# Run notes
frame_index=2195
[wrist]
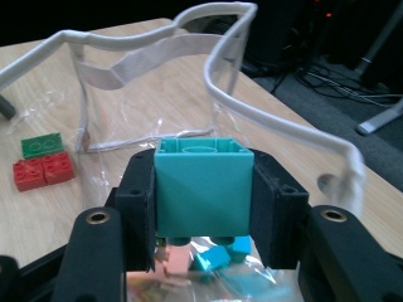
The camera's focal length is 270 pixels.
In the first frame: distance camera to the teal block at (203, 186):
90 millimeters
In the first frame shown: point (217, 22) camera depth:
280 millimeters
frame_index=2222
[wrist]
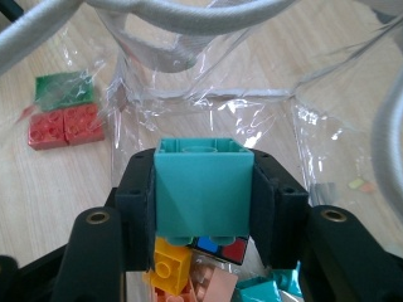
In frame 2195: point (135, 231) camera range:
71 millimeters
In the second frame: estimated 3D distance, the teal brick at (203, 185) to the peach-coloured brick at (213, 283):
156 millimeters
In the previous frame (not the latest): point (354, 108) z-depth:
1753 millimeters
